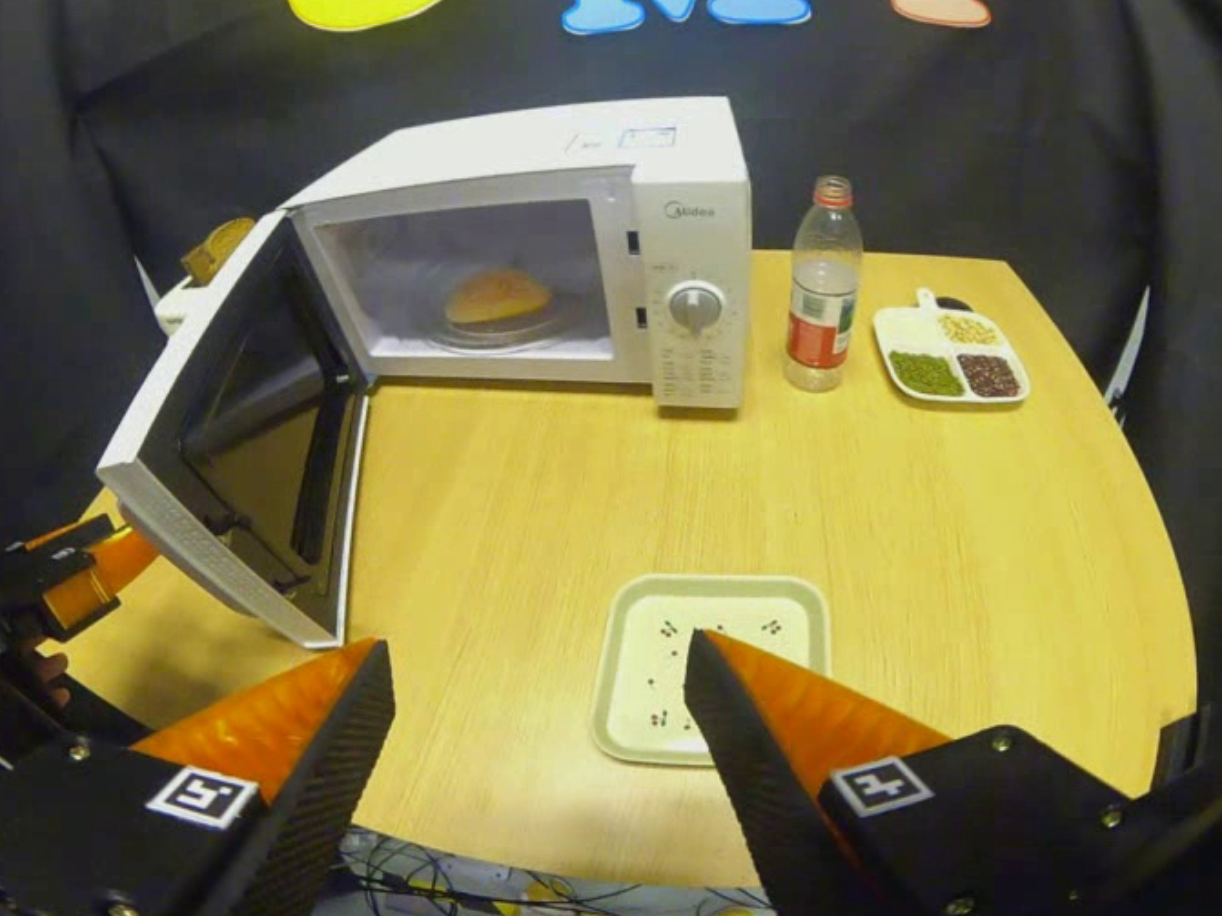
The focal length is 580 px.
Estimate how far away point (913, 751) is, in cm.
7.2
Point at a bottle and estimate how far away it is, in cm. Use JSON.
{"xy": [824, 292], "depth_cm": 43.3}
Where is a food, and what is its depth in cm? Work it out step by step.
Position in the image: (499, 297)
Endpoints: (445, 306), (545, 286)
Apparent span = sqrt((545 - 445)^2 + (306 - 286)^2) = 102 px
Real span ≈ 10.9 cm
Distance = focal length * real span / apparent span = 580 * 10.9 / 102 = 62.0 cm
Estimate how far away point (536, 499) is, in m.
0.47
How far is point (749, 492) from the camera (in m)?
0.43
